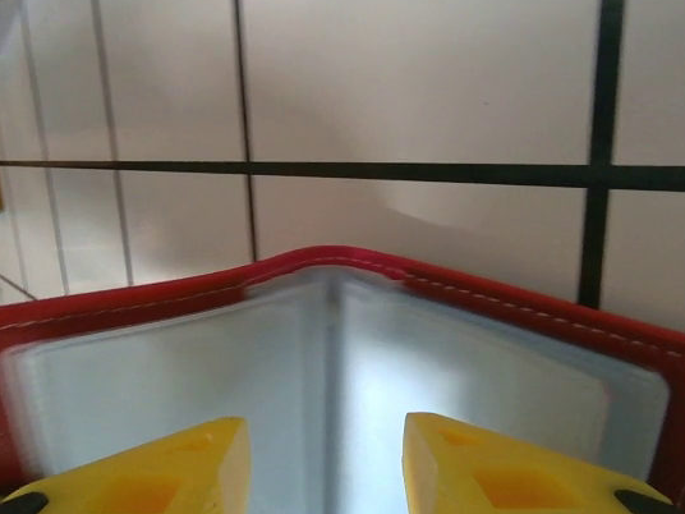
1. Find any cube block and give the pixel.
The camera can't see the cube block from here.
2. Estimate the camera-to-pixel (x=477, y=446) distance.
The estimated depth of pixel (x=477, y=446) from the camera is 7.6cm.
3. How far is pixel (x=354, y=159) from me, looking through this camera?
Pixel (x=354, y=159) appears at a camera distance of 12.5cm.
